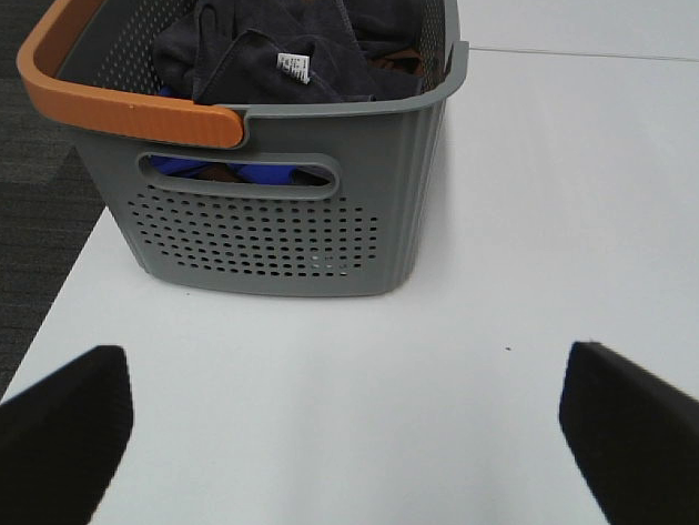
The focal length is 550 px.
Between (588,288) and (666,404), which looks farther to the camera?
(588,288)

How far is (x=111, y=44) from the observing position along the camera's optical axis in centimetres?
40.9

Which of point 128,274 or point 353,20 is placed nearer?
point 128,274

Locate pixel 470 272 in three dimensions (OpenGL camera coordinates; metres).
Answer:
(0.101, -0.008, -0.458)

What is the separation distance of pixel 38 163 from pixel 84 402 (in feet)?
5.881

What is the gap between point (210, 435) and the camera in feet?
1.222

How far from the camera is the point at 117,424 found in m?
0.114

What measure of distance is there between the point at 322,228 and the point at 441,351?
0.436 feet

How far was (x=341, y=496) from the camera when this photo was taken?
349 millimetres

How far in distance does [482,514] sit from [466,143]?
356mm

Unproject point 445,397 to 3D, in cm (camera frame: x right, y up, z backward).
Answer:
(6.7, -9.5, -38.9)

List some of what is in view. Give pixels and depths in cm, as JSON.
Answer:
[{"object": "dark charcoal terry towel", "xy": [272, 59], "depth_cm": 42.5}, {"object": "orange handle", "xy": [115, 101], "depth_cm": 28.2}, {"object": "grey perforated plastic basket", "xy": [284, 230], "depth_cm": 36.5}, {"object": "white desk", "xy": [528, 218], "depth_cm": 49.7}]

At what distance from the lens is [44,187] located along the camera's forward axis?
1.564m

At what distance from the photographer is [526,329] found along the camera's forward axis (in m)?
0.424

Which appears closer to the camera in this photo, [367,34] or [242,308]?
[242,308]

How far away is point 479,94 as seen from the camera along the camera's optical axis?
619 millimetres

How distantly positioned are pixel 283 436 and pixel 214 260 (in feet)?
0.437

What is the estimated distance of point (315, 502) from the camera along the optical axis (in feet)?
1.137
